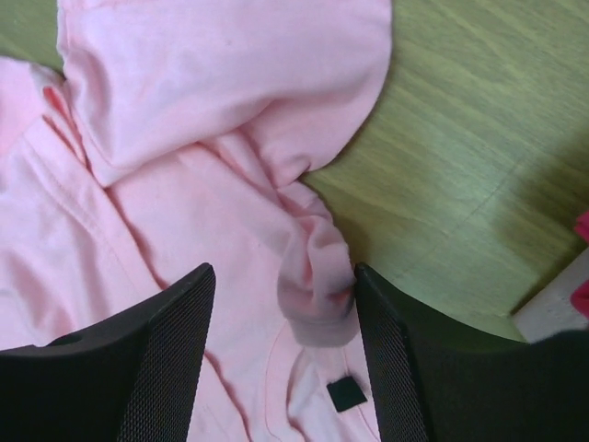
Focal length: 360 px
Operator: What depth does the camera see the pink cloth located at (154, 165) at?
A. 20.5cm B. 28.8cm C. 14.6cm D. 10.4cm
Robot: A
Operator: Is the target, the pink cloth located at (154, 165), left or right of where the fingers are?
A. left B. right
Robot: A
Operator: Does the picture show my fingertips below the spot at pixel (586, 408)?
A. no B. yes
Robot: A
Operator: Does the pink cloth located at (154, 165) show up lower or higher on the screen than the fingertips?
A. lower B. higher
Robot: B
